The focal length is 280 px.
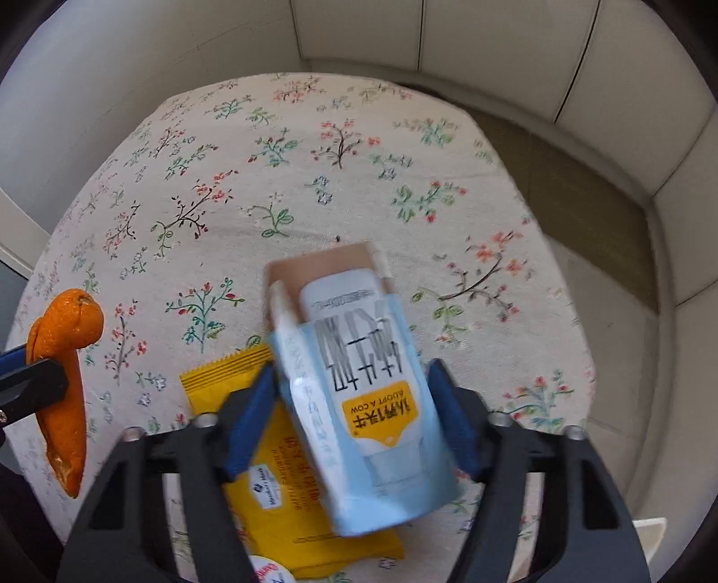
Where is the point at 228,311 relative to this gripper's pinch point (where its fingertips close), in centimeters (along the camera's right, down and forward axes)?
(-7.3, -2.9, 2.0)

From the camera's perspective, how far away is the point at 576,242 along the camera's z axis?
44.3cm

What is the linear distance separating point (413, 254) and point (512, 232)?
7.0 cm

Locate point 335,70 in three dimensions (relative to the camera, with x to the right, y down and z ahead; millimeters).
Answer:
(-58, -744, 677)

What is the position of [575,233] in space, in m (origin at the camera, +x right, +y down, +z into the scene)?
(0.490, -0.141, 0.450)

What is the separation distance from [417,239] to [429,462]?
4.70 inches

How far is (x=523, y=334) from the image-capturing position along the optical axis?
0.436 feet

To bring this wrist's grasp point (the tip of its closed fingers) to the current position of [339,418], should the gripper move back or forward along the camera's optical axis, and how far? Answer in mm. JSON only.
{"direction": "back", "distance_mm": 34}

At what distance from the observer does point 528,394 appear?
121 mm

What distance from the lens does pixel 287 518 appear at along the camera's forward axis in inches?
3.88

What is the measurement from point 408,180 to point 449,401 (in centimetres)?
14.3

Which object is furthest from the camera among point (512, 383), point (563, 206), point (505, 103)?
point (505, 103)

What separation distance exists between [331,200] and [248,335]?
0.317 feet

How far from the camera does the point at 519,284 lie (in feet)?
0.47

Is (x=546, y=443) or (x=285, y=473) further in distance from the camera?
(x=285, y=473)

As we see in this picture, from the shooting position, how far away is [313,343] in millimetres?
107

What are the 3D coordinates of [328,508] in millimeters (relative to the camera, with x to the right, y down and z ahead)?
(-9, 78, 80)

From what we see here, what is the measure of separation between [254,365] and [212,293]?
0.190 feet

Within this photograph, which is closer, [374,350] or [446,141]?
[374,350]

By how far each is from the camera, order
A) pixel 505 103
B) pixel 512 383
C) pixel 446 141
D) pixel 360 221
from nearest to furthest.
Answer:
pixel 512 383, pixel 360 221, pixel 446 141, pixel 505 103

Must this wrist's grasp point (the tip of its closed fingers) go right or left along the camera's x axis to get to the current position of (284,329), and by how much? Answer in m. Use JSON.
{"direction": "left", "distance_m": 0.028}

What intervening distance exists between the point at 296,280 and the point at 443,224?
10.1 cm

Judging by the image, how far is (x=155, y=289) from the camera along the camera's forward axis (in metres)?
0.16

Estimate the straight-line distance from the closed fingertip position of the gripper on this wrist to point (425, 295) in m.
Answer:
0.06

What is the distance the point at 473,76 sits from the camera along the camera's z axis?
19.71 inches

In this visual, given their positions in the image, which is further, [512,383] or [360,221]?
[360,221]

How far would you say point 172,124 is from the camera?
22.9 centimetres
